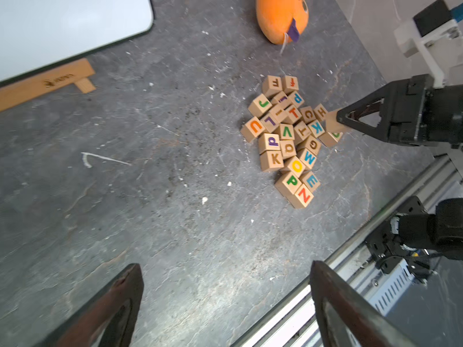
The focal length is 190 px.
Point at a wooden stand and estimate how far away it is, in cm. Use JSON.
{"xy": [71, 70], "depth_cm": 26.0}
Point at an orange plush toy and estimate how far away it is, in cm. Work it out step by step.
Location: (283, 16)
Endpoints: (258, 22), (307, 22)
Span in pixels = 307 - 258 = 49 px
Actual span: about 10.3 cm
Depth = focal length * actual span / span in pixels = 190 * 10.3 / 49 = 39.9 cm
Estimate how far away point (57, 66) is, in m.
0.26
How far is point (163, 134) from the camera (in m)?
0.33
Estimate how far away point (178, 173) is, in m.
0.32
